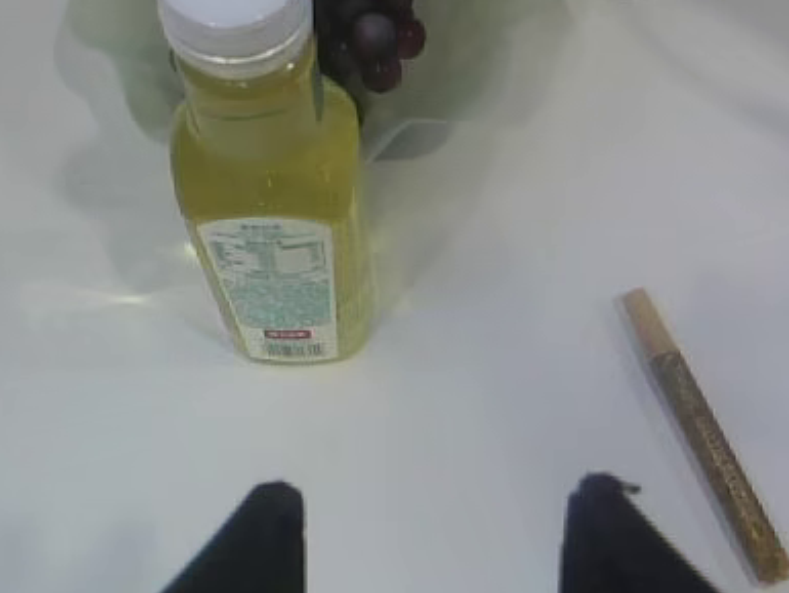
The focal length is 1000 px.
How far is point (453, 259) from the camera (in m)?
0.46
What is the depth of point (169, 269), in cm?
45.2
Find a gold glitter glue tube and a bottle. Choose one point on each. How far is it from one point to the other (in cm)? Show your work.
Gold glitter glue tube: at (703, 431), depth ≈ 41.0 cm
Bottle: at (265, 132), depth ≈ 29.9 cm
Gap in the image plane ≈ 19.3 cm
Depth gap = 41.0 - 29.9 = 11.1 cm
Total distance = √(gap in the image plane² + depth gap²) = √(19.3² + 11.1²) = 22.3 cm
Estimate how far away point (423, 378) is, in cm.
43.1
